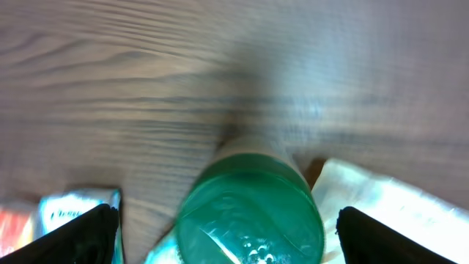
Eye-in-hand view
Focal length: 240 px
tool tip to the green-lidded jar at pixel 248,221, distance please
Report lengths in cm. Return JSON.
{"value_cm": 1.2}

